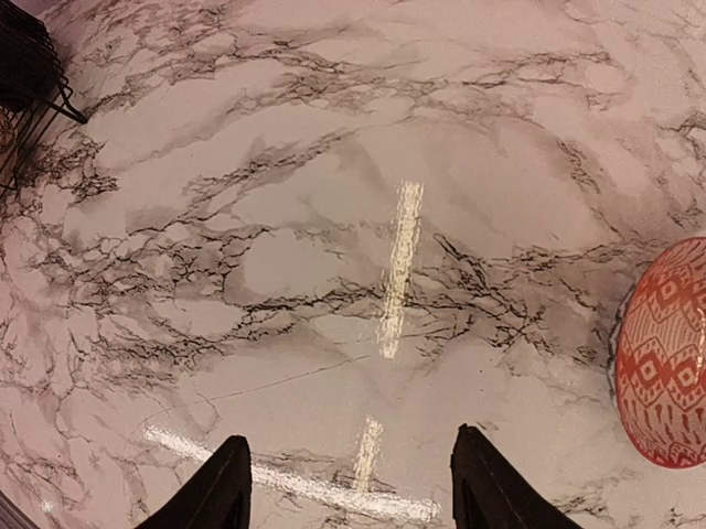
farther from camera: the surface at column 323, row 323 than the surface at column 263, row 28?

no

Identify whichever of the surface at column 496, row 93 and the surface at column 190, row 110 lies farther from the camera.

the surface at column 190, row 110

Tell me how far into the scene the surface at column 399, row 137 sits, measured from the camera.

0.231 metres

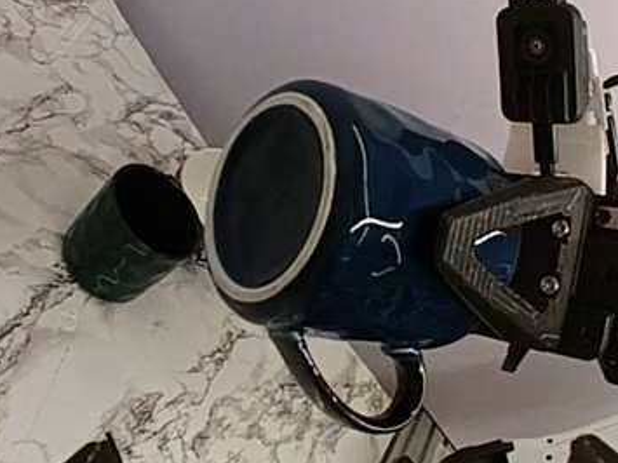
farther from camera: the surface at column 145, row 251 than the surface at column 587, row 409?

no

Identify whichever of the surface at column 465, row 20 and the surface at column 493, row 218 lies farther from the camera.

the surface at column 465, row 20

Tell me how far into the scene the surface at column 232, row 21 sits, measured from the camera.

0.723 metres

